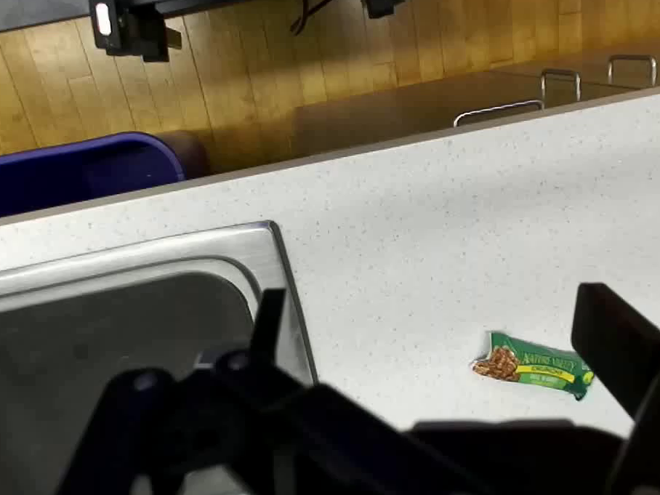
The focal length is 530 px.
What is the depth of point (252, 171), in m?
0.483
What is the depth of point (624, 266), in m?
0.543
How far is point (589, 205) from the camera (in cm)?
51.5
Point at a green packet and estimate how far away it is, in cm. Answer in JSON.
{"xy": [525, 362], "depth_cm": 56.6}
